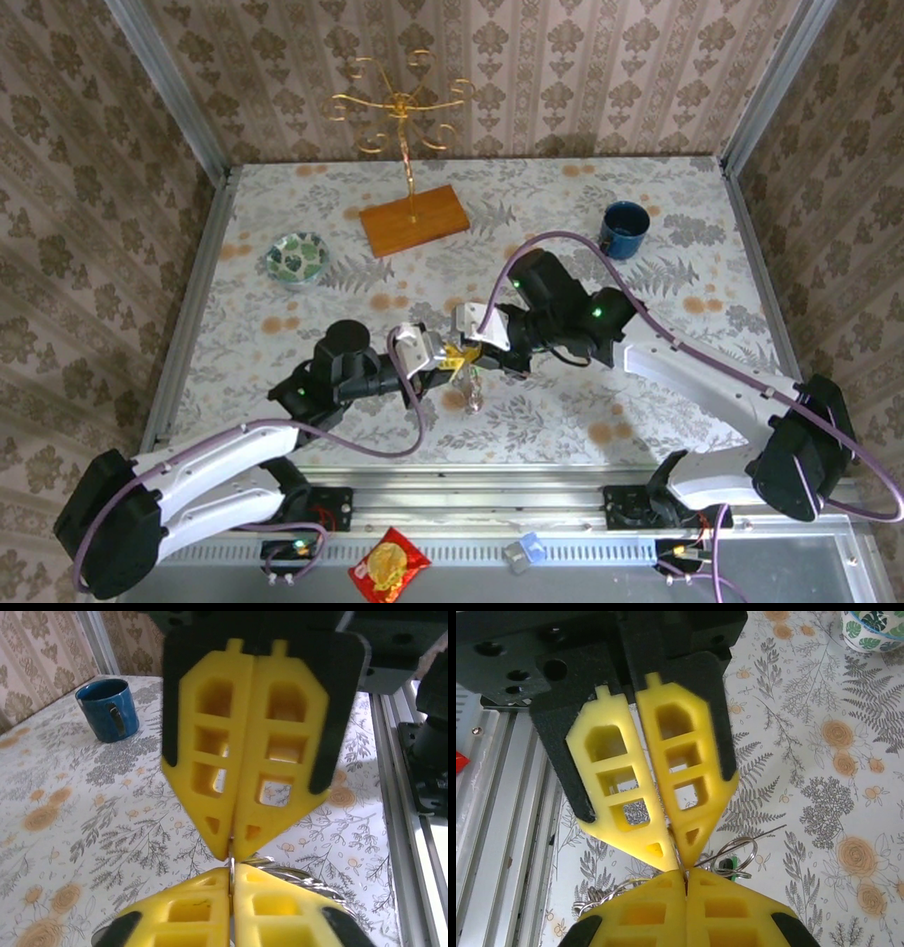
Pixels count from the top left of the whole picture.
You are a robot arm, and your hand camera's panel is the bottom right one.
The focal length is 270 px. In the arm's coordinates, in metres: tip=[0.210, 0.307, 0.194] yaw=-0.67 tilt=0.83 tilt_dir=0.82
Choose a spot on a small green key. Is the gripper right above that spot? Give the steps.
Small green key: pixel (735, 861)
Where the gripper would land: (666, 888)
Gap right in the image ≈ 0.068 m
Gap up in the image ≈ 0.023 m
Image right, in the arm's axes = (cos(yaw), sin(yaw)) = (cos(-0.67), sin(-0.67)) = (0.784, -0.621)
Image up, in the arm's axes = (-sin(yaw), cos(yaw)) = (0.621, 0.784)
Move = gap right · image right + gap up · image up = 0.068 · (0.784, -0.621) + 0.023 · (0.621, 0.784) = (0.068, -0.024) m
New position = tip + move = (0.210, 0.307) + (0.068, -0.024) = (0.278, 0.283) m
Distance to move = √(0.068² + (-0.024)²) = 0.072 m
Lined up (within 0.02 m)? 0.072 ≥ 0.02, so no
